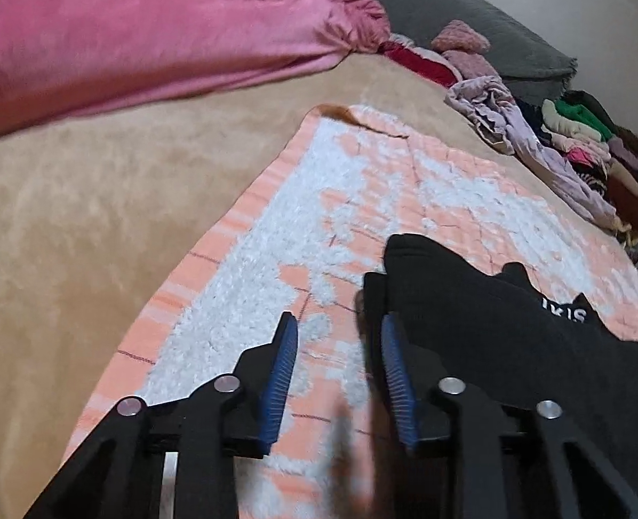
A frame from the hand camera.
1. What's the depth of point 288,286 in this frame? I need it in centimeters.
19.8 cm
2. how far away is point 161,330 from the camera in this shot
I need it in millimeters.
150 mm
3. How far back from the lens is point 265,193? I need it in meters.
0.254 m
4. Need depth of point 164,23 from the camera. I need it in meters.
0.301 m
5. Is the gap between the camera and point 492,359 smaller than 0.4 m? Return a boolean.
True
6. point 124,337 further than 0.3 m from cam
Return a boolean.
False
